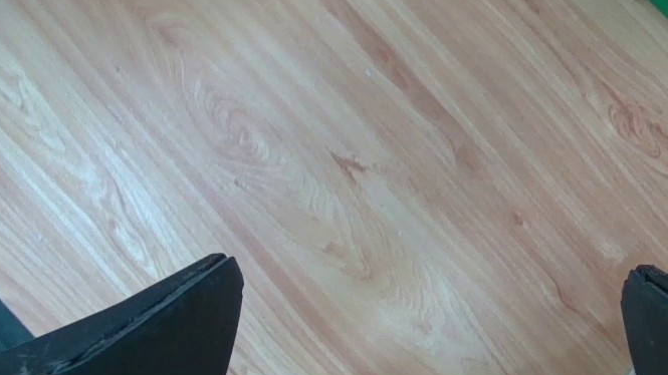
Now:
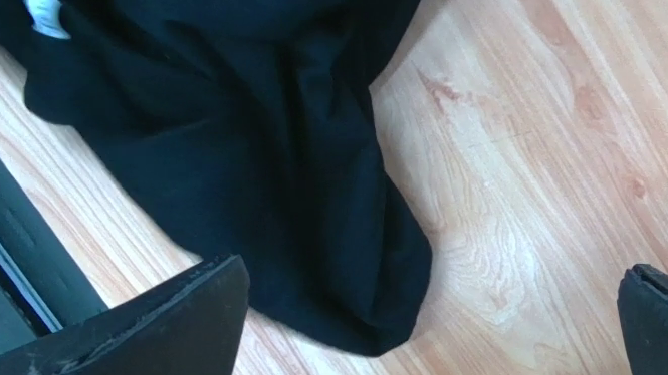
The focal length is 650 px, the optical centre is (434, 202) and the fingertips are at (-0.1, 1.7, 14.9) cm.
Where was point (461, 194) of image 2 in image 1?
[380, 244]
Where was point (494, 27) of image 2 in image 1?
[385, 112]
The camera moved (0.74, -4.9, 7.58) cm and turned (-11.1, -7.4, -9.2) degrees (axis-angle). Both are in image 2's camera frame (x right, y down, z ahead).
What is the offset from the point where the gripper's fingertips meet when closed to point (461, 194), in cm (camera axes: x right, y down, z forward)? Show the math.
In image 1: (380, 244)
Lens distortion: small
With the camera's turn undone = (380, 244) rotated by (11.1, 7.4, 9.2) degrees = (468, 115)
Parallax in y = 115 − 194 = -79 px
Pixels from centre = 115 − 202 = -87 px
Depth = (focal length × move down − pixels from centre × move ahead) ÷ parallax = (650 × (-4.9) − (-87) × 7.58) ÷ (-79) = (-3185 − (-659.46)) ÷ (-79) = -2525.54 ÷ (-79) = 32.0 cm
Right of the camera = (x − centre x) × depth ÷ focal length = (461 − 434) × 32.0 ÷ 650 = 1.3 cm
Down from the camera = (y − centre y) × depth ÷ focal length = (194 − 202) × 32.0 ÷ 650 = -0.4 cm
Offset = (right, down, depth) − fingertips = (1.3, -0.4, 32.0) − (-0.1, 1.7, 14.9) = (1.4, -2.1, 17.1) cm
Would closing now pinch that exact spot? no
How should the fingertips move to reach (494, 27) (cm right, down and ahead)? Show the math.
In image 1: (385, 112)
Lens distortion: small
With the camera's turn undone = (385, 112) rotated by (11.1, 7.4, 9.2) degrees = (495, -21)
Parallax in y = -21 − 27 = -48 px
Pixels from centre = -21 − 202 = -223 px
Depth = (focal length × move down − pixels from centre × move ahead) ÷ parallax = (650 × (-4.9) − (-223) × 7.58) ÷ (-48) = (-3185 − (-1690.34)) ÷ (-48) = -1494.66 ÷ (-48) = 31.1 cm
Right of the camera = (x − centre x) × depth ÷ focal length = (494 − 434) × 31.1 ÷ 650 = 2.9 cm
Down from the camera = (y − centre y) × depth ÷ focal length = (27 − 202) × 31.1 ÷ 650 = -8.4 cm
Offset = (right, down, depth) − fingertips = (2.9, -8.4, 31.1) − (-0.1, 1.7, 14.9) = (3.0, -10.1, 16.2) cm
Would closing now pinch that exact spot? no
